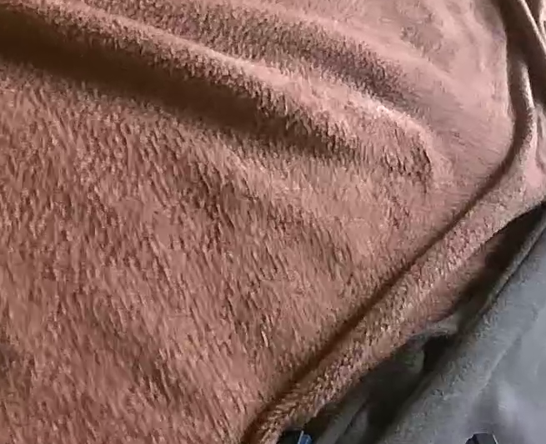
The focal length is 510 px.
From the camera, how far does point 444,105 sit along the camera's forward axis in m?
0.178

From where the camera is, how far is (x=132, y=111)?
107 mm

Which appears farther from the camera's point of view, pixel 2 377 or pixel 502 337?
pixel 502 337

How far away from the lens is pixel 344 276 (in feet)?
0.422

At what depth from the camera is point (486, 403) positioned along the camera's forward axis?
0.133 metres

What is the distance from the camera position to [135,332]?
94 millimetres

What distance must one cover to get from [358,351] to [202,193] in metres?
0.053

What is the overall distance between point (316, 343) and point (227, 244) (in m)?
0.032

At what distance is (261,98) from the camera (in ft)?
0.400

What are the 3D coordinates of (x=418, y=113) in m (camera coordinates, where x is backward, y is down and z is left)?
(-0.169, -0.038, -0.048)

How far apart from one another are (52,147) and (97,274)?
0.088 ft

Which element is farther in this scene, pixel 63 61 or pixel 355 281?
pixel 355 281

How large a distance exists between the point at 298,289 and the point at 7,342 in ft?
0.219

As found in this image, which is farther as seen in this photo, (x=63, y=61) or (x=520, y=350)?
(x=520, y=350)

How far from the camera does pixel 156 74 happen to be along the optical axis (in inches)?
4.29

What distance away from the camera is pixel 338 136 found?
5.37 inches

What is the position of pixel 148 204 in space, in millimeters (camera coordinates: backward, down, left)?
(-104, -4, 26)

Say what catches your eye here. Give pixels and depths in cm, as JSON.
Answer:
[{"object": "fuzzy brown blanket", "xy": [90, 152], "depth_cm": 9.9}]
